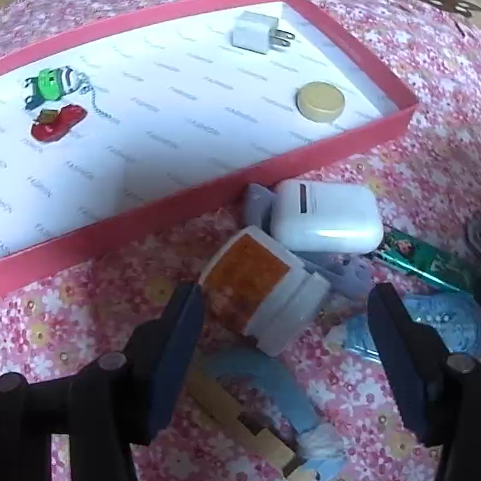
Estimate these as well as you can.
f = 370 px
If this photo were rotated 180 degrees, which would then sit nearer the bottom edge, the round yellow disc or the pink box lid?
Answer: the round yellow disc
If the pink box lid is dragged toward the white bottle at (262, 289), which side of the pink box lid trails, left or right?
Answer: left
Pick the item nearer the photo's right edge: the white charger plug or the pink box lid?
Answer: the white charger plug
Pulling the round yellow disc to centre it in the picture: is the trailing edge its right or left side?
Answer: right
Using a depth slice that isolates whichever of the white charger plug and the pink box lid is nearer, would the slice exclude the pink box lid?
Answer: no
